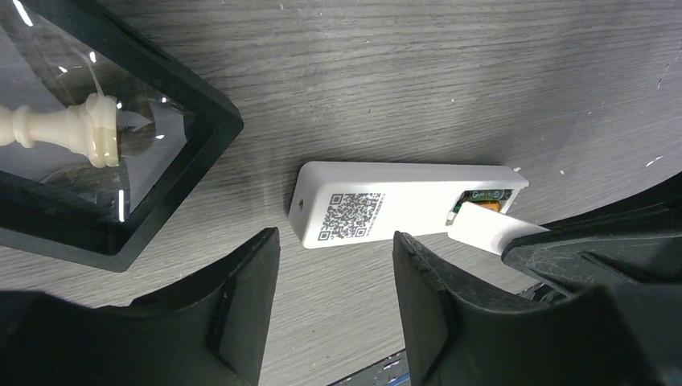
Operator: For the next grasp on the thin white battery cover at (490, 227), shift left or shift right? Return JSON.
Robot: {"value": "right"}
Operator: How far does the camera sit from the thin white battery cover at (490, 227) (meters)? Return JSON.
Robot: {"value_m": 0.186}
